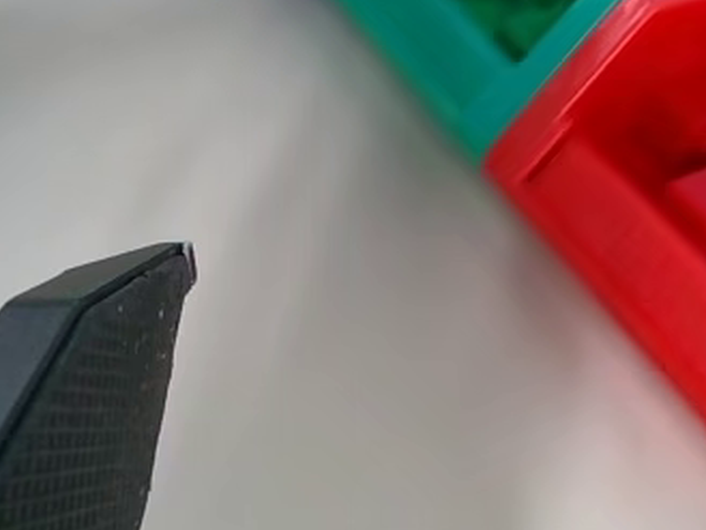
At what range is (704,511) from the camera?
207 millimetres

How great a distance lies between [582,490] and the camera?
8.29 inches

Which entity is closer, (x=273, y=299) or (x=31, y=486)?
(x=31, y=486)

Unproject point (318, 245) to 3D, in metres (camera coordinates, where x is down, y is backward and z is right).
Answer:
(-0.006, -0.260, -0.010)

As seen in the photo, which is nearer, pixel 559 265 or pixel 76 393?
pixel 76 393

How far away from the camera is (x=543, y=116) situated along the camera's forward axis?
231 millimetres

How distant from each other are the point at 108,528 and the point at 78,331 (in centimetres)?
1.9

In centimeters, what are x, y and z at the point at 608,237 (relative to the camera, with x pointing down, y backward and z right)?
(-0.8, -22.3, 6.9)

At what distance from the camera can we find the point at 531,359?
0.768ft

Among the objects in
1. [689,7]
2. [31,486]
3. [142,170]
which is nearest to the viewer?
[31,486]

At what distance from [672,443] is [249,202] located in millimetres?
144

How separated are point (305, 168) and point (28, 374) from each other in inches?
8.49

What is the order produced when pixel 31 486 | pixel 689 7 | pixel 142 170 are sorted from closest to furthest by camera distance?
pixel 31 486
pixel 689 7
pixel 142 170

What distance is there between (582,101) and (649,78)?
2.5 centimetres

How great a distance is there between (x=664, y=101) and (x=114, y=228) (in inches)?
6.63

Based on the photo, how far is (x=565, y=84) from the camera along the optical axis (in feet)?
0.747

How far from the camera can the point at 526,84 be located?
23.6 cm

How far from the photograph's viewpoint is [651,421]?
0.729 feet

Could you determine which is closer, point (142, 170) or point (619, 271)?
point (619, 271)

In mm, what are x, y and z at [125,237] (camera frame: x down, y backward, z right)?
(-9, -262, -67)

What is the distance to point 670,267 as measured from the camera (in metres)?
0.212

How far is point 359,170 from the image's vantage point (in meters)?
0.281
